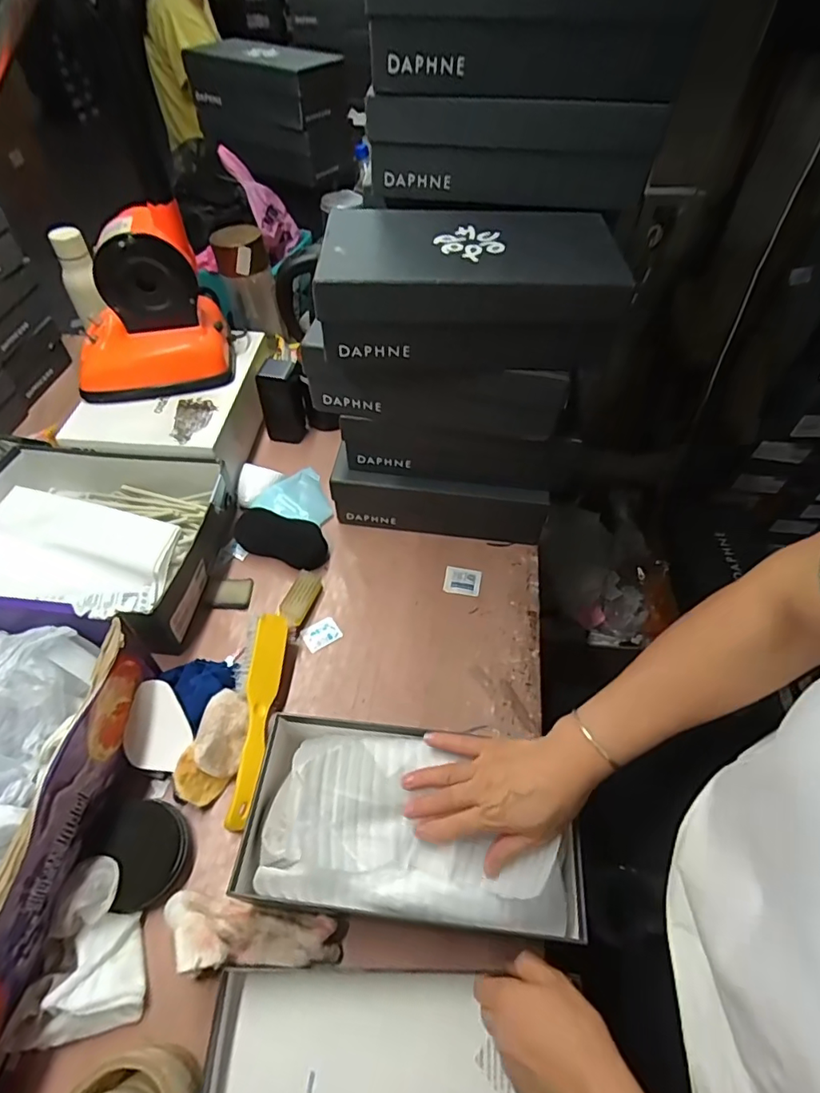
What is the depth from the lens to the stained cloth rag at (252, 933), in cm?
47.4
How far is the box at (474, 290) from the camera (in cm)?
57.3
